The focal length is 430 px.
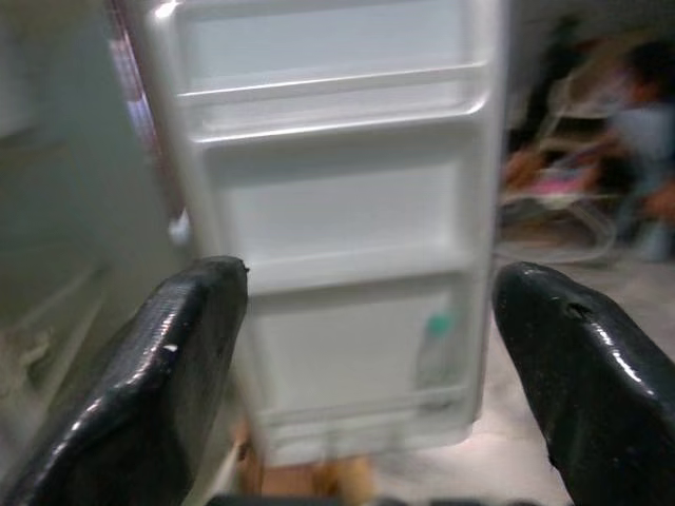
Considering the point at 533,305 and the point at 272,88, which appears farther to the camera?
the point at 272,88

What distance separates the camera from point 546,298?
3.24 inches

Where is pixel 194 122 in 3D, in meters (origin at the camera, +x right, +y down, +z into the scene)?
(-0.151, -0.135, 0.444)

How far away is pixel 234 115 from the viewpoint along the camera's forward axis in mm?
442

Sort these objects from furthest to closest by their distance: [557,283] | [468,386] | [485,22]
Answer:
[468,386] > [485,22] > [557,283]

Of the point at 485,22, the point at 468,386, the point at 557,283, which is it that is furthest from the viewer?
the point at 468,386

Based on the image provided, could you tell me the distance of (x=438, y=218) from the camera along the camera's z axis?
50.2cm

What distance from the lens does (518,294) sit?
0.09m

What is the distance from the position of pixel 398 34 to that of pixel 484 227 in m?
0.23

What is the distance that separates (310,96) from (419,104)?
0.11 metres

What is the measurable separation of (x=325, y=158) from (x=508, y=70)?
0.21 m

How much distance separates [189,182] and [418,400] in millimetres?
421

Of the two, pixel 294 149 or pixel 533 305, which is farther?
pixel 294 149

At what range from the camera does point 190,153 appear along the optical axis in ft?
1.48

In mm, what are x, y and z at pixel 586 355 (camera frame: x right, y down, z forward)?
(40, 17, 69)

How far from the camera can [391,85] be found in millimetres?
440

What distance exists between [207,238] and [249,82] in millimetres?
174

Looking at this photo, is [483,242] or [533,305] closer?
[533,305]

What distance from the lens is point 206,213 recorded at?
47.6 cm

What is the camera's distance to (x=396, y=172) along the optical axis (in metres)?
0.47

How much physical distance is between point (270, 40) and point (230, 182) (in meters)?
0.15

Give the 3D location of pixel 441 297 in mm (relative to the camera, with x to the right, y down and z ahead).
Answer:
(126, 56, 541)

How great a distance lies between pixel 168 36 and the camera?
41.6 centimetres
